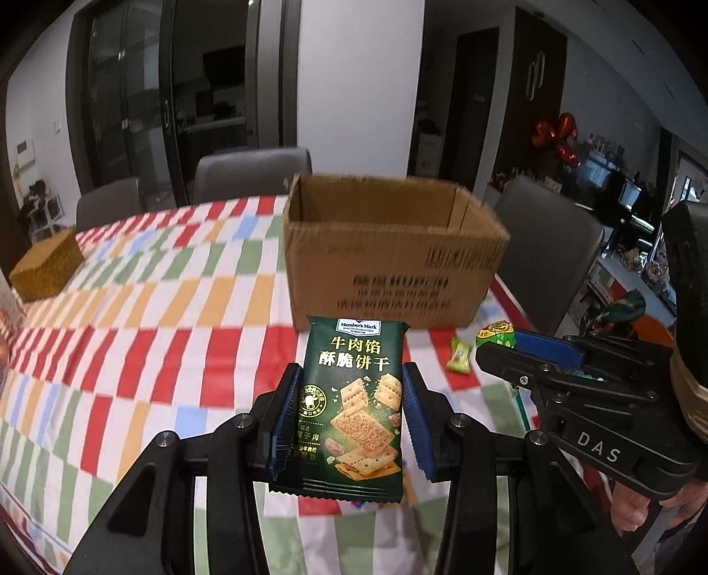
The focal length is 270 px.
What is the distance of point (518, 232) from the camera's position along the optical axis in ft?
2.276

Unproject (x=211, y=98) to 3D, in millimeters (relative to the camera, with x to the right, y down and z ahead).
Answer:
(-1818, -2655, 2472)

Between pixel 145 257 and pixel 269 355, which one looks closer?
pixel 269 355

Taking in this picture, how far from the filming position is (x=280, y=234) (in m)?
0.510

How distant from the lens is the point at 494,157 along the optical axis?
2016 millimetres

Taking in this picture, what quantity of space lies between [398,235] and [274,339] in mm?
193

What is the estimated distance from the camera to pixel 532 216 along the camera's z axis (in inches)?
25.38

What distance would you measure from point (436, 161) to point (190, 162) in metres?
3.201

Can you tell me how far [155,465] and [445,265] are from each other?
27.5 cm

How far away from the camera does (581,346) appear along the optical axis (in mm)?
123

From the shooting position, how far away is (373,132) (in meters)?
1.202

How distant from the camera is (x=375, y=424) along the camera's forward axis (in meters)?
0.100

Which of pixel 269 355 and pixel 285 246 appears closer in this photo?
pixel 285 246

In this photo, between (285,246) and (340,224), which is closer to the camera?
(285,246)

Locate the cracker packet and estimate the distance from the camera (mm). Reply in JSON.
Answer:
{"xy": [354, 398], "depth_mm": 107}

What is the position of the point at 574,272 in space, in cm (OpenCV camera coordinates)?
(58.4, -7.4, 53.0)

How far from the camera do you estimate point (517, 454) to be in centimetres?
6.3

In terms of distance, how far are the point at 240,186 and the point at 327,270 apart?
62.2 centimetres
